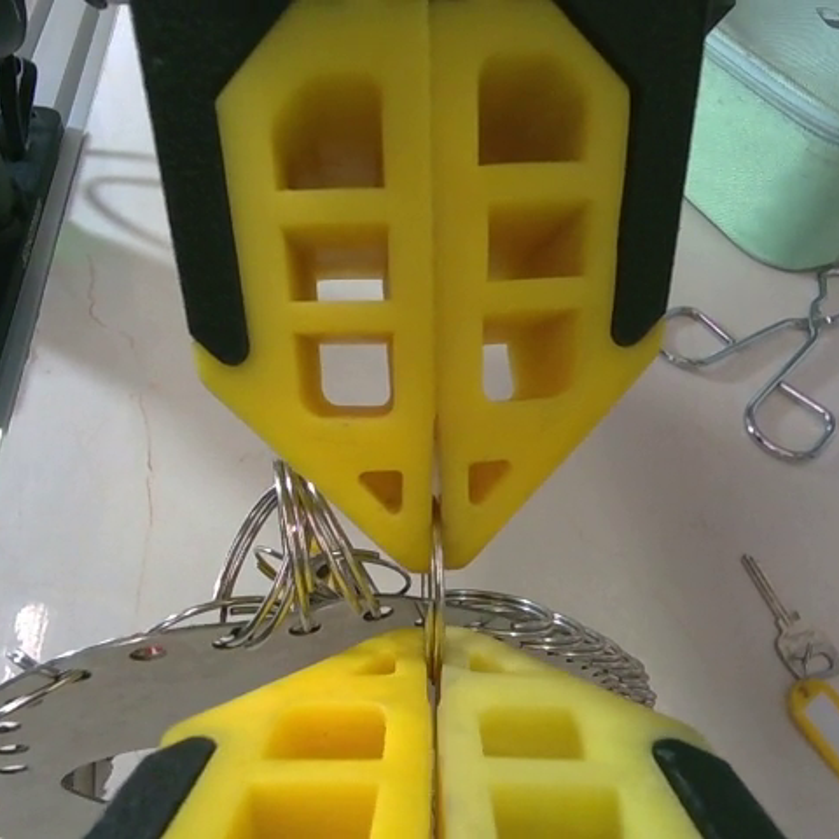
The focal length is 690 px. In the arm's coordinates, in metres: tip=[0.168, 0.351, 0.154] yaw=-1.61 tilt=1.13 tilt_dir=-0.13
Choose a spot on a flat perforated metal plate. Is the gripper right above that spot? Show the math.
Flat perforated metal plate: pixel (97, 689)
Spot straight below the gripper: (342, 816)
Offset right in the picture ≈ -0.048 m
Offset up in the picture ≈ -0.001 m
Picture right, in the arm's axes = (cos(yaw), sin(yaw)) = (cos(-1.61), sin(-1.61)) = (-0.039, -0.999)
Picture up, in the arm's axes = (-sin(yaw), cos(yaw)) = (0.999, -0.039)
Move = offset right * picture right + offset up * picture up = -0.048 * (-0.039, -0.999) + (-0.001) * (0.999, -0.039) = (0.001, 0.048) m
Goal = tip + move = (0.168, 0.351) + (0.001, 0.048) = (0.169, 0.399) m
Distance to move = sqrt(0.001^2 + 0.048^2) = 0.048 m
Lined up (within 0.02 m)? 0.048 >= 0.02, so no
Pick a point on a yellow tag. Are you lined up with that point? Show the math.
Yellow tag: pixel (838, 743)
Spot straight below the gripper: (342, 816)
Offset right in the picture ≈ 0.174 m
Offset up in the picture ≈ 0.027 m
Picture right, in the arm's axes = (cos(yaw), sin(yaw)) = (cos(-1.61), sin(-1.61)) = (-0.039, -0.999)
Picture up, in the arm's axes = (-sin(yaw), cos(yaw)) = (0.999, -0.039)
Move = offset right * picture right + offset up * picture up = 0.174 * (-0.039, -0.999) + 0.027 * (0.999, -0.039) = (0.020, -0.175) m
Goal = tip + move = (0.168, 0.351) + (0.020, -0.175) = (0.188, 0.176) m
Distance to move = sqrt(0.020^2 + (-0.175)^2) = 0.176 m
Lined up (within 0.02 m)? 0.176 >= 0.02, so no
